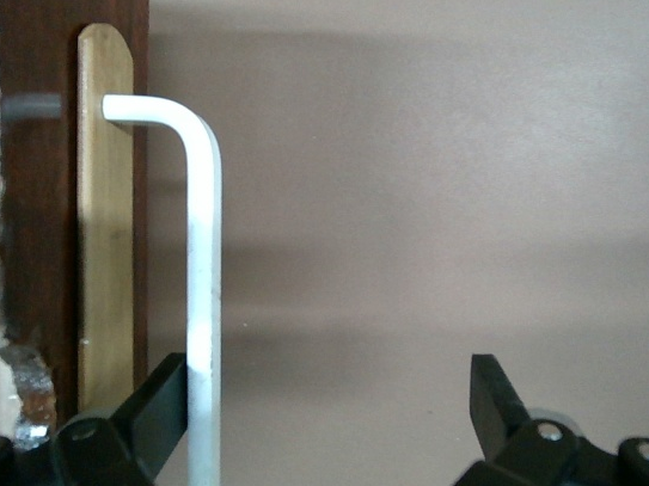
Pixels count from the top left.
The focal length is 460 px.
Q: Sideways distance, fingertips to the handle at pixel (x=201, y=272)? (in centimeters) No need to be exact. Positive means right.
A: -4
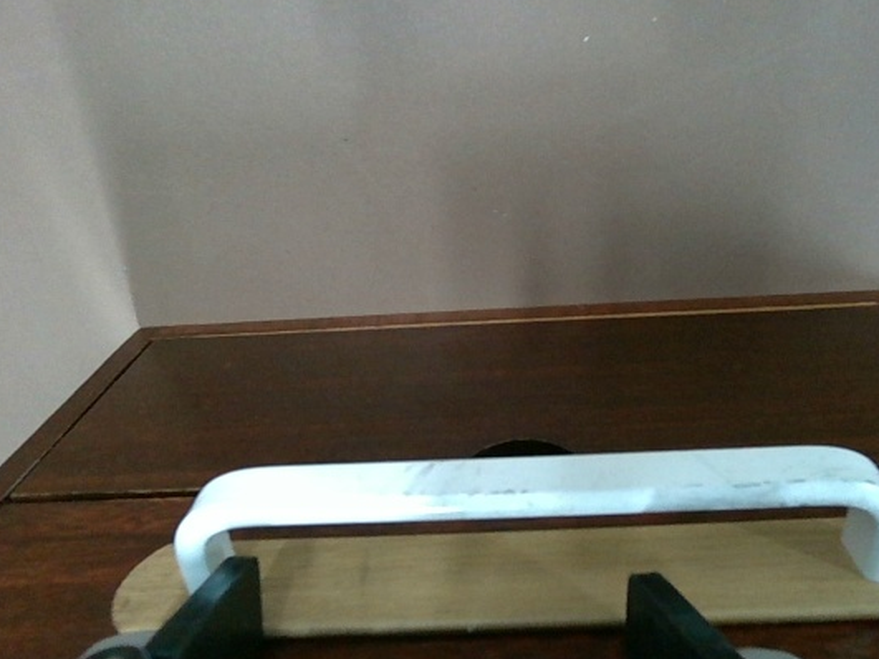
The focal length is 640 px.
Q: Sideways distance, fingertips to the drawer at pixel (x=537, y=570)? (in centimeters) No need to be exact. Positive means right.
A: 2
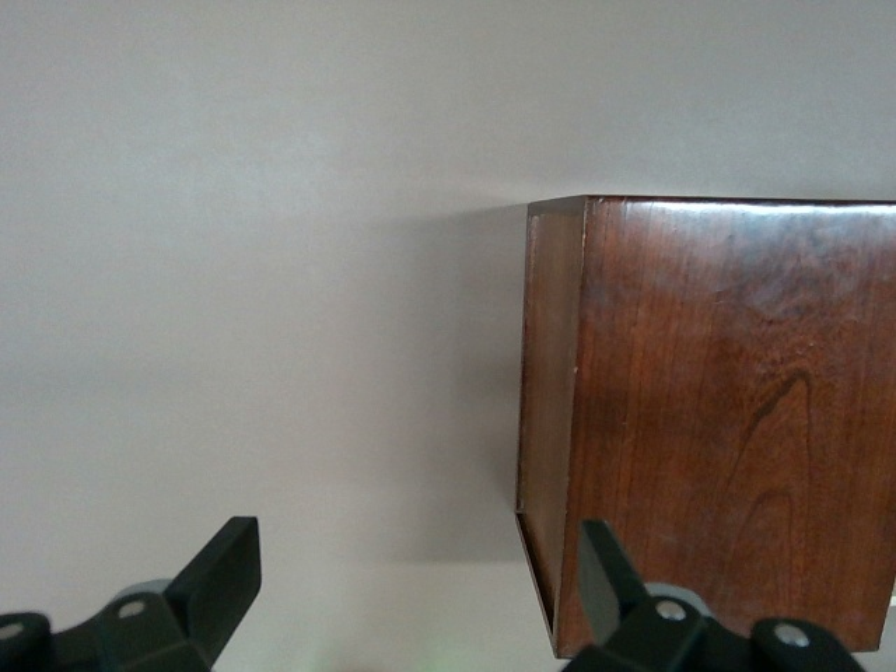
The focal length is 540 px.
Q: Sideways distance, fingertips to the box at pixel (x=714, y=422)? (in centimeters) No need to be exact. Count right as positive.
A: 19
